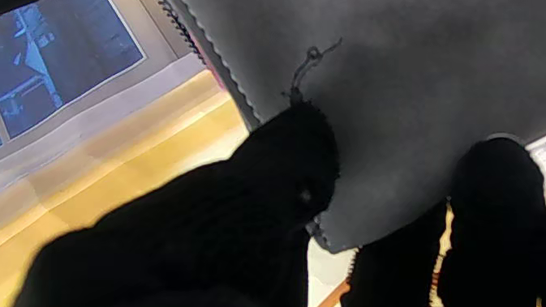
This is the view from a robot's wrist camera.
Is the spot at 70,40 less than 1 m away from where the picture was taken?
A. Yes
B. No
A
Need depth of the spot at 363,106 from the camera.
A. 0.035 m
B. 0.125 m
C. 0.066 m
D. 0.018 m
B
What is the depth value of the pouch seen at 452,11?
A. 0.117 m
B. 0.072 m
A
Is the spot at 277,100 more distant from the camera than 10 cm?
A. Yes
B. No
A
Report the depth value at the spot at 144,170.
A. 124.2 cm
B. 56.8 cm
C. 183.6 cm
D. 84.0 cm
B
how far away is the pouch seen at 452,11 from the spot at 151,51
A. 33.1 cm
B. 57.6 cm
B
